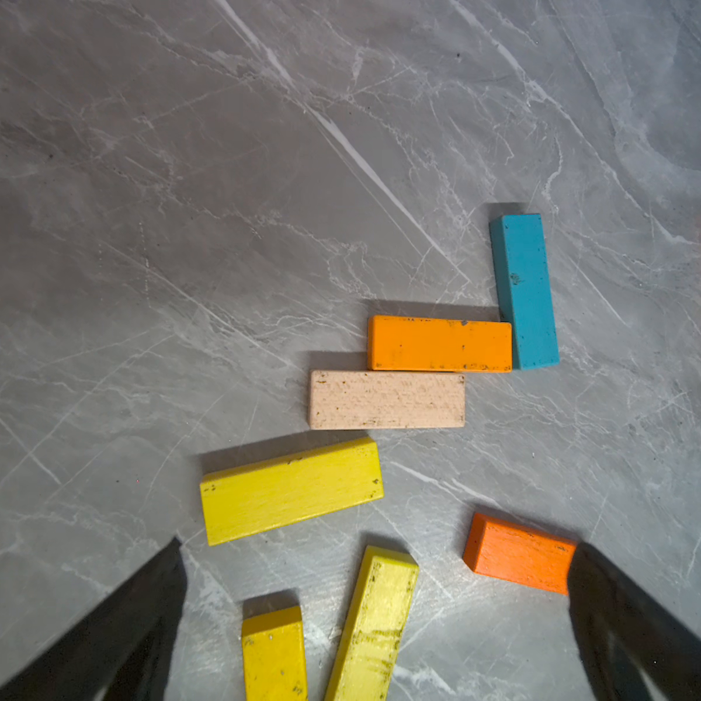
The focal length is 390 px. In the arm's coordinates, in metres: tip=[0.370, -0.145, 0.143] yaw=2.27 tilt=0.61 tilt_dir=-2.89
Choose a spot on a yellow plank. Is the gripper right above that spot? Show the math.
Yellow plank: pixel (273, 653)
Going straight down, the gripper lands at: (319, 467)
Offset right in the picture: about -0.021 m
Offset up in the picture: about -0.083 m
Picture right, in the arm's axes = (cos(yaw), sin(yaw)) = (cos(2.27), sin(2.27)) = (-0.644, 0.765)
Picture up, in the arm's axes = (-sin(yaw), cos(yaw)) = (-0.765, -0.644)
Move = offset right * picture right + offset up * picture up = -0.021 * (-0.644, 0.765) + (-0.083) * (-0.765, -0.644) = (0.077, 0.037) m
New position = tip + move = (0.370, -0.145) + (0.077, 0.037) = (0.447, -0.108) m
Distance to move = sqrt(0.077^2 + 0.037^2) = 0.085 m
Lined up (within 0.02 m)? 0.085 >= 0.02, so no
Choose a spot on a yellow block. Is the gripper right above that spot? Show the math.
Yellow block: pixel (258, 498)
Going straight down, the gripper lands at: (319, 467)
Offset right in the picture: about -0.030 m
Offset up in the picture: about -0.012 m
Picture right, in the arm's axes = (cos(yaw), sin(yaw)) = (cos(2.27), sin(2.27)) = (-0.644, 0.765)
Picture up, in the arm's axes = (-sin(yaw), cos(yaw)) = (-0.765, -0.644)
Move = offset right * picture right + offset up * picture up = -0.030 * (-0.644, 0.765) + (-0.012) * (-0.765, -0.644) = (0.029, -0.015) m
New position = tip + move = (0.370, -0.145) + (0.029, -0.015) = (0.399, -0.160) m
Distance to move = sqrt(0.029^2 + (-0.015)^2) = 0.033 m
Lined up (within 0.02 m)? 0.033 >= 0.02, so no
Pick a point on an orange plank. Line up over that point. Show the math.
Orange plank: pixel (515, 553)
Going straight down, the gripper lands at: (319, 467)
Offset right in the picture: about 0.115 m
Offset up in the picture: about -0.054 m
Picture right, in the arm's axes = (cos(yaw), sin(yaw)) = (cos(2.27), sin(2.27)) = (-0.644, 0.765)
Picture up, in the arm's axes = (-sin(yaw), cos(yaw)) = (-0.765, -0.644)
Move = offset right * picture right + offset up * picture up = 0.115 * (-0.644, 0.765) + (-0.054) * (-0.765, -0.644) = (-0.033, 0.123) m
New position = tip + move = (0.370, -0.145) + (-0.033, 0.123) = (0.337, -0.022) m
Distance to move = sqrt((-0.033)^2 + 0.123^2) = 0.127 m
Lined up before moving (within 0.02 m)? 0.127 >= 0.02, so no
